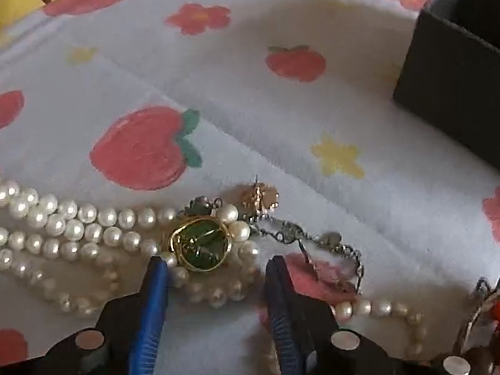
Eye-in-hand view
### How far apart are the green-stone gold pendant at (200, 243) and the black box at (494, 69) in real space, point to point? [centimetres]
14.3 centimetres.

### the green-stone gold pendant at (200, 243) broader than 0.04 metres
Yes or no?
No.

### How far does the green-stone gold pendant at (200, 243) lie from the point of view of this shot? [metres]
0.127 metres.

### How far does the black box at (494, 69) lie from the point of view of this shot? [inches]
4.9 inches.

